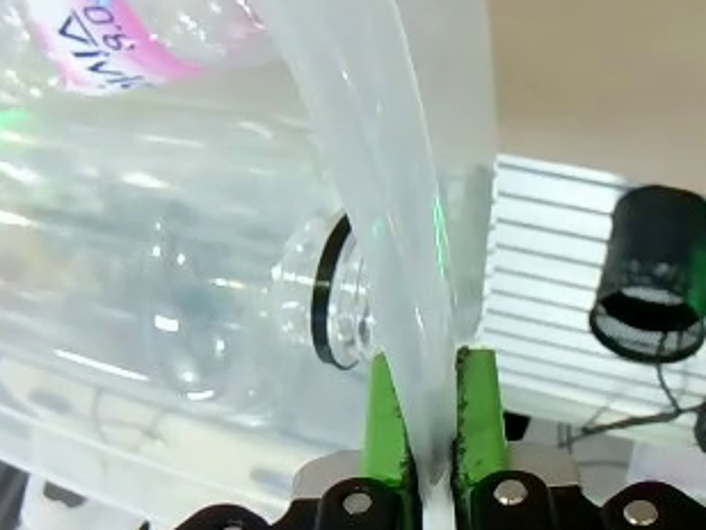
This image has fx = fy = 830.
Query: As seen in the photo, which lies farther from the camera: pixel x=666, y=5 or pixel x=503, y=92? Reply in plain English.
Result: Pixel x=503, y=92 is the farther one.
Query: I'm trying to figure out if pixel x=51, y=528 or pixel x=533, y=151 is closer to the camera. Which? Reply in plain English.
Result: Pixel x=533, y=151 is nearer.
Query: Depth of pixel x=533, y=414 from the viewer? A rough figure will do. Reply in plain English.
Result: That's 84 cm.
